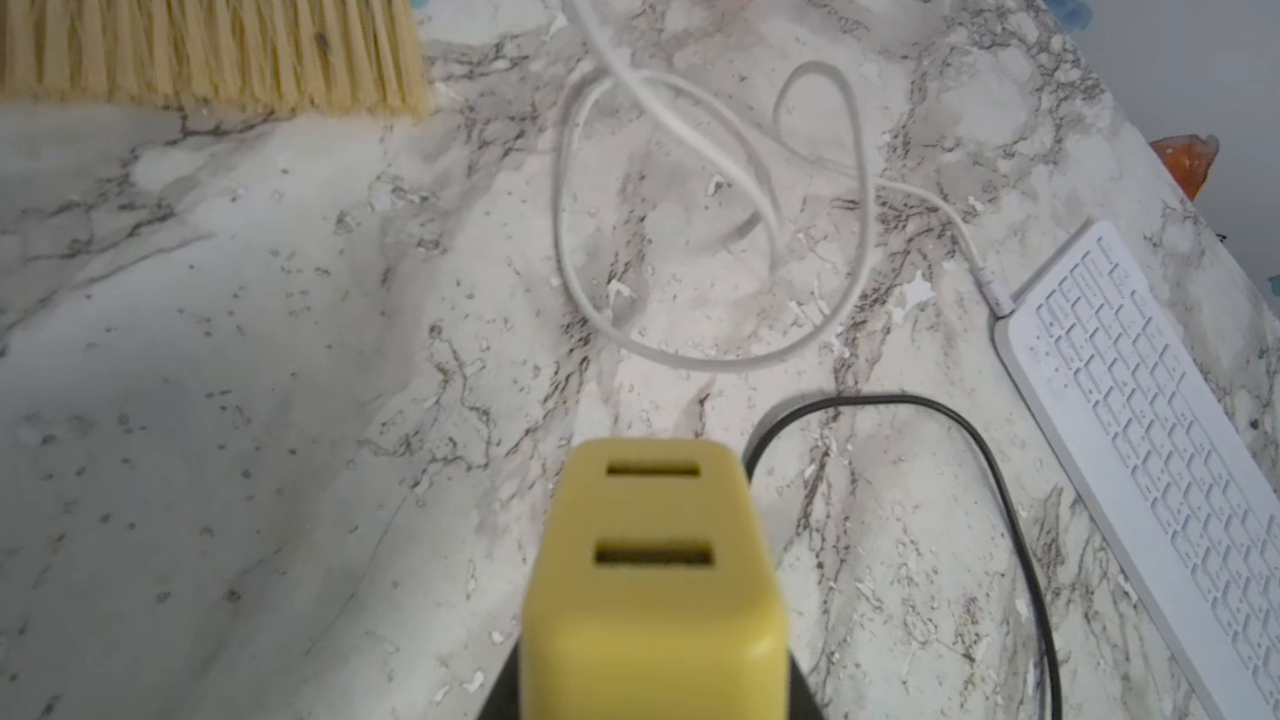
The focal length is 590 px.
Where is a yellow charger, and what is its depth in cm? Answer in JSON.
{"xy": [654, 658], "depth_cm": 5.5}
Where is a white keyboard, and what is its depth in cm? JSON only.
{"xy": [1248, 607], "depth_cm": 29.2}
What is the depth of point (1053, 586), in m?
0.241
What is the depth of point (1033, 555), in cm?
24.1
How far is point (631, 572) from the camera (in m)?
0.062
